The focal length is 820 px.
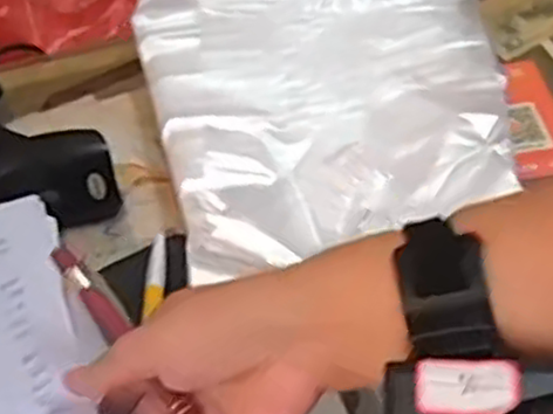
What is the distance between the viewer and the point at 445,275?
1.084 feet

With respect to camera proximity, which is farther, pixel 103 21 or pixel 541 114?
pixel 103 21

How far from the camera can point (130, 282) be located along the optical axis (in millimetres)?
556

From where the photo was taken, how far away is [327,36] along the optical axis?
63.4 centimetres

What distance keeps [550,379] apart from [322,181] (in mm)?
270

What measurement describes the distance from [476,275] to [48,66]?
45.5 cm

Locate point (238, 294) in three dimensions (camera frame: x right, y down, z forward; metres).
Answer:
(-0.017, 0.039, 0.366)

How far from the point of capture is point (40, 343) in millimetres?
442

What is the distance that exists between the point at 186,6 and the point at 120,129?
0.353 ft

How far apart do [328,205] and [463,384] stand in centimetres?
24.8

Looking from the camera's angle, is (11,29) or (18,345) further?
(11,29)

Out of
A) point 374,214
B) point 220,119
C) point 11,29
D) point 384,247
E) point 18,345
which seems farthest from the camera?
point 11,29

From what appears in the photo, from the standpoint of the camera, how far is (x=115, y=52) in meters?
0.693

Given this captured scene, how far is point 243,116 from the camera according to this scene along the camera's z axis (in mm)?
605

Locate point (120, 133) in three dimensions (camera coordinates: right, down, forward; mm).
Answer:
(-117, -55, 629)

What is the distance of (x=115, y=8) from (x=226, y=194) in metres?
1.457

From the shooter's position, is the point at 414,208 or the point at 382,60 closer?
the point at 414,208

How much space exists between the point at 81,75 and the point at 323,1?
7.91 inches

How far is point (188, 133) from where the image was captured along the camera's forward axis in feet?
1.905

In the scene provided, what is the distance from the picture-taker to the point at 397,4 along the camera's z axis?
64.7 centimetres

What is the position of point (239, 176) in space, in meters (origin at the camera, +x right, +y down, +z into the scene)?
(-0.025, -0.021, 0.565)

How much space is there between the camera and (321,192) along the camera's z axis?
551 mm

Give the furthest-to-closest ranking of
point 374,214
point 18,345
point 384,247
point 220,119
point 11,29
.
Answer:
point 11,29 → point 220,119 → point 374,214 → point 18,345 → point 384,247
